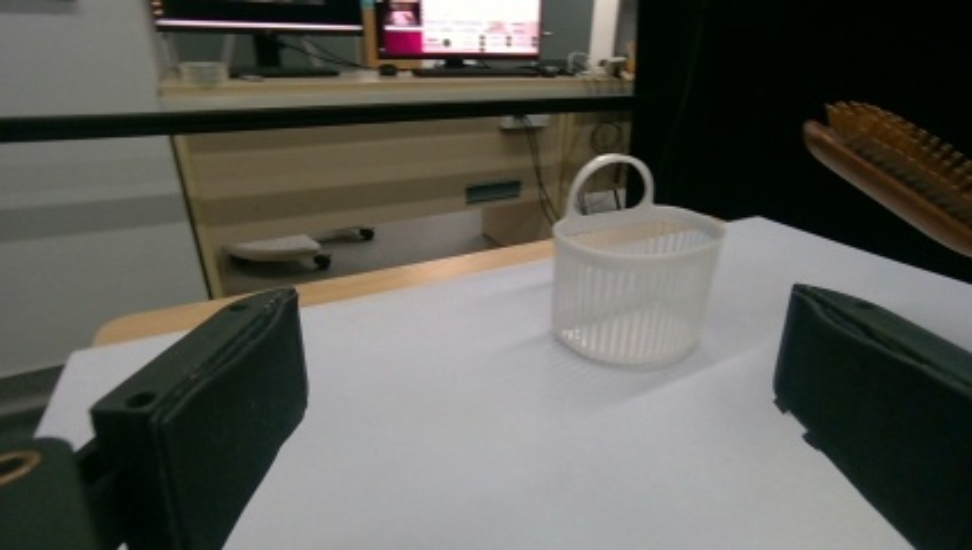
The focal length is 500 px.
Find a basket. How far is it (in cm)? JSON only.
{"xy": [608, 328], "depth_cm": 36.2}
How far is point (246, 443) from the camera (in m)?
0.070
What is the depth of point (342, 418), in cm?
32.2
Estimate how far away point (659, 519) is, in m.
0.256
